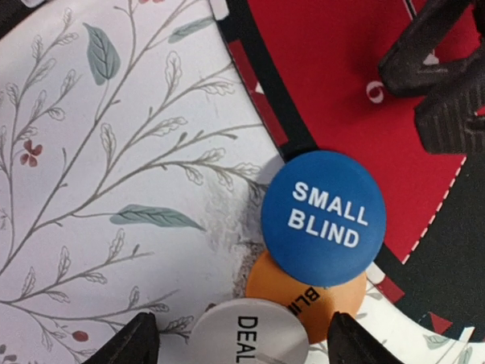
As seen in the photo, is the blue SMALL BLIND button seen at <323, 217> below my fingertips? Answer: no
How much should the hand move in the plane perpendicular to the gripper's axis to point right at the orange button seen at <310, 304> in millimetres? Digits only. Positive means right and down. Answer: 25, -6
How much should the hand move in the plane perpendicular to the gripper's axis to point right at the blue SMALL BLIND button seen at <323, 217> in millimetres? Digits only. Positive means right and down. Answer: 28, -39
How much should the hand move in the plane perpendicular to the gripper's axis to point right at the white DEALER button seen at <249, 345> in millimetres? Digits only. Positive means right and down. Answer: 2, 6
